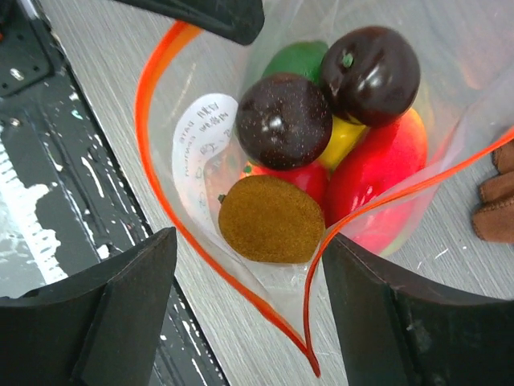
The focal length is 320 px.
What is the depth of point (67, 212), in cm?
34.9
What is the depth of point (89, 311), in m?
0.072
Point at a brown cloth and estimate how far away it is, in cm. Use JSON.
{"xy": [493, 219], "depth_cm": 30.3}
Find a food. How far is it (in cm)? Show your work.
Location: (370, 78)
Opposite edges: (326, 98), (416, 56)
Apparent size = sqrt((416 - 326)^2 + (98 - 56)^2) = 99 px
True size ≈ 6.0 cm
Depth = focal length * true size / apparent size = 320 * 6.0 / 99 = 19.4 cm
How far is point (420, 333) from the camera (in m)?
0.063
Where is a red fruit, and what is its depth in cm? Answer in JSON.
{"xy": [393, 150], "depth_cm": 21.4}
